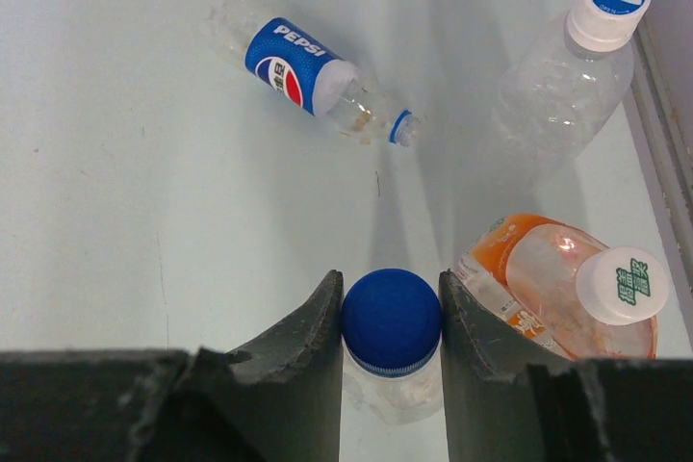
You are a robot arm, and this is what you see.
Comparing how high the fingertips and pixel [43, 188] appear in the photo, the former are lower.
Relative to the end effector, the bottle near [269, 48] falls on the left.
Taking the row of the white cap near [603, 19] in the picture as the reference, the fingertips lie below it.
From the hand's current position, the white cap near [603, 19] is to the right.
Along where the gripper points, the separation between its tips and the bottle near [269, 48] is 27.5 cm.
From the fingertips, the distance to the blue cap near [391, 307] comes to 3.0 cm.
